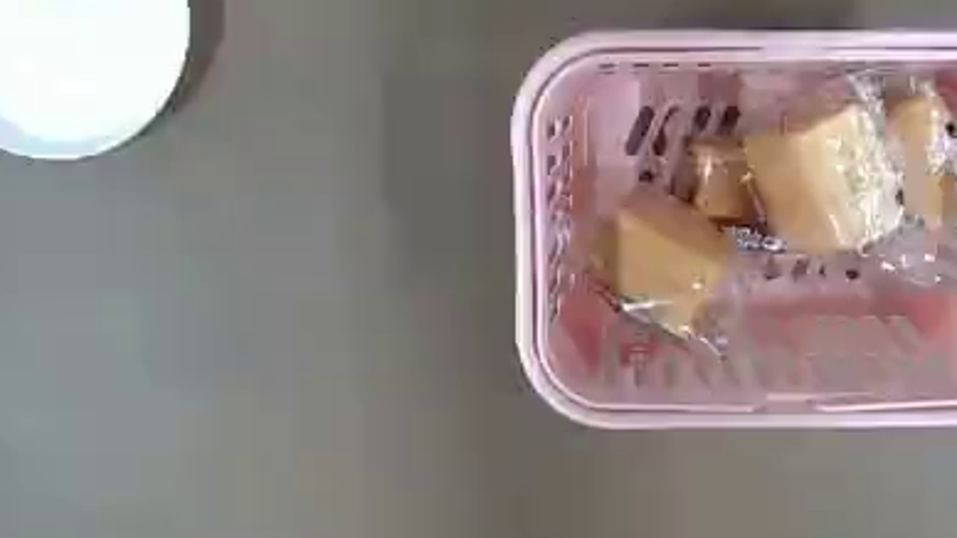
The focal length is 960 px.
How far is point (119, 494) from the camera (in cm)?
66.0
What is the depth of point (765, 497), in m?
0.655
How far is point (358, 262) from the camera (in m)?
0.635
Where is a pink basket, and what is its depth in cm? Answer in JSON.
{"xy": [842, 349], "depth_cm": 57.7}
